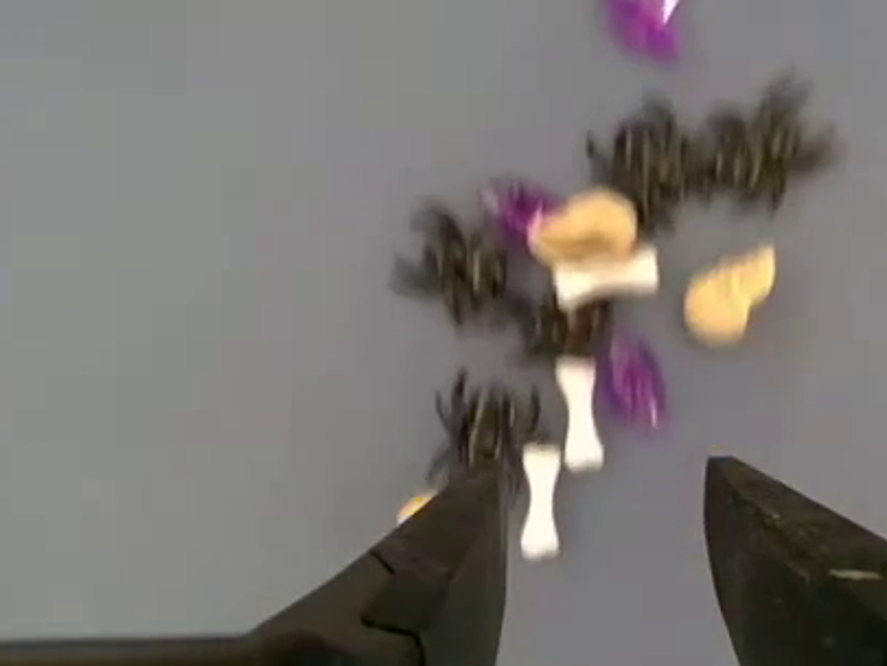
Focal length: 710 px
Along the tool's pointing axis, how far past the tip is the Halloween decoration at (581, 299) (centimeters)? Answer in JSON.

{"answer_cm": 7}

